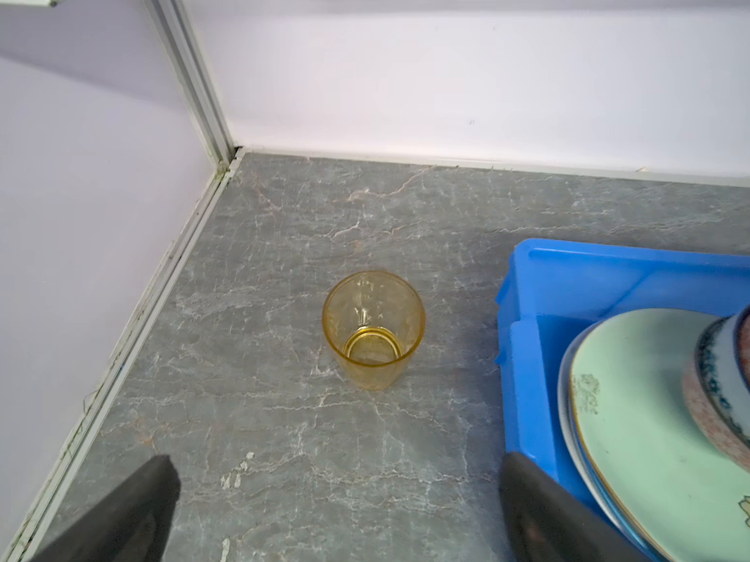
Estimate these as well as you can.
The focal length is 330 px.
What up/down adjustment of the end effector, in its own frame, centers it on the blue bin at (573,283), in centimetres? Down by 4.4 cm
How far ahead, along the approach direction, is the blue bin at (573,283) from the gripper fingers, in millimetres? Approx. 206 mm
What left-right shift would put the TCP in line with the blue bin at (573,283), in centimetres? Right by 22.4 cm
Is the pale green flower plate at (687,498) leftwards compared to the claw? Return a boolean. False
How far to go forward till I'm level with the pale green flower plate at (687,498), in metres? Approx. 0.079 m
